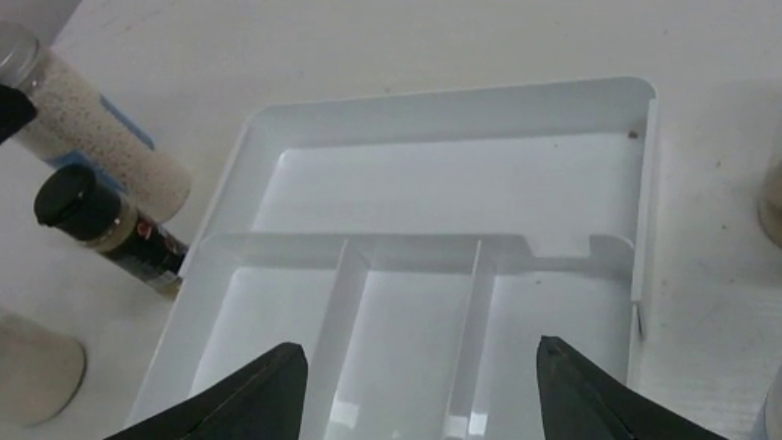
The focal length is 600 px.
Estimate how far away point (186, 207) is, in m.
0.456
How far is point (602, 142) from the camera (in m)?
0.357
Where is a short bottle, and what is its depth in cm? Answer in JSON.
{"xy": [80, 206], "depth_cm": 33.2}
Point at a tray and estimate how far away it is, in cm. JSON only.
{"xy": [412, 236], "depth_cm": 32.8}
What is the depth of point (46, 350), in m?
0.385
